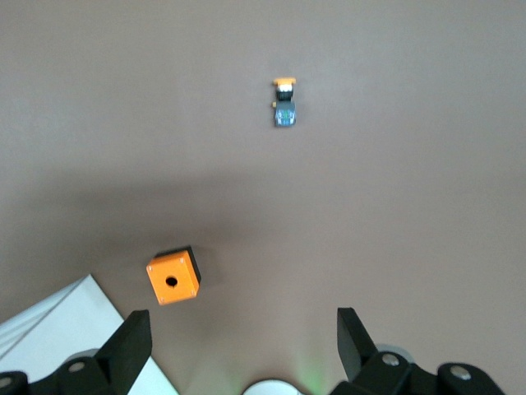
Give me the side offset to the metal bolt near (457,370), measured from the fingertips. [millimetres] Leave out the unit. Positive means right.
69
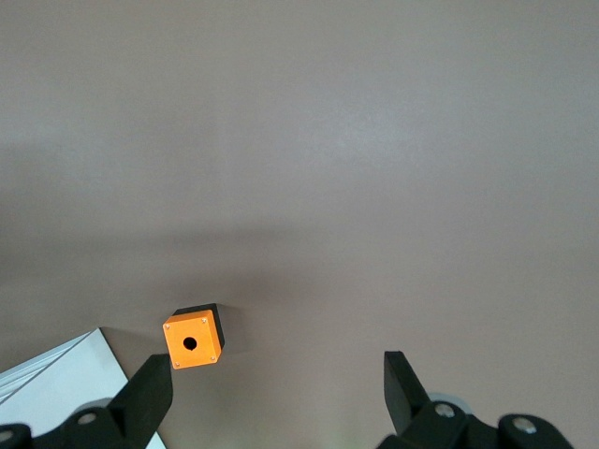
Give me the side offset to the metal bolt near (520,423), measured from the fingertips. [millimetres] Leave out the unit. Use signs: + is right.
69
